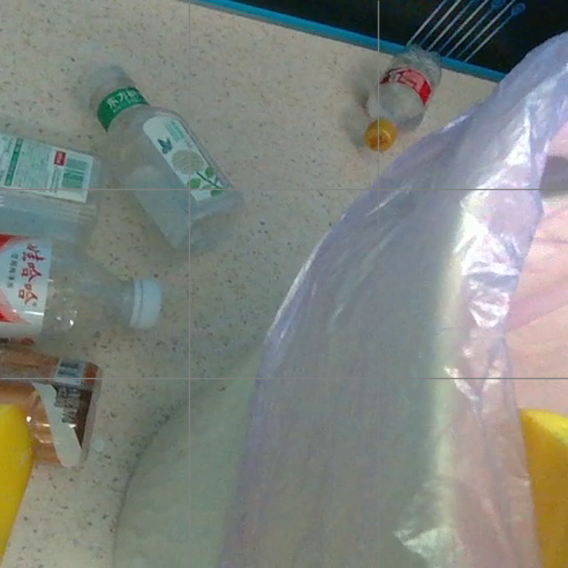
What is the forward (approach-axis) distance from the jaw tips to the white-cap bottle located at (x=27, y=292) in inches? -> 6.9
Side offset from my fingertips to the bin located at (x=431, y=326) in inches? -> right 1.0
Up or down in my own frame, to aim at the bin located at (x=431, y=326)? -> up
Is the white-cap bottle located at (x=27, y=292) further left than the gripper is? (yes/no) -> Yes.
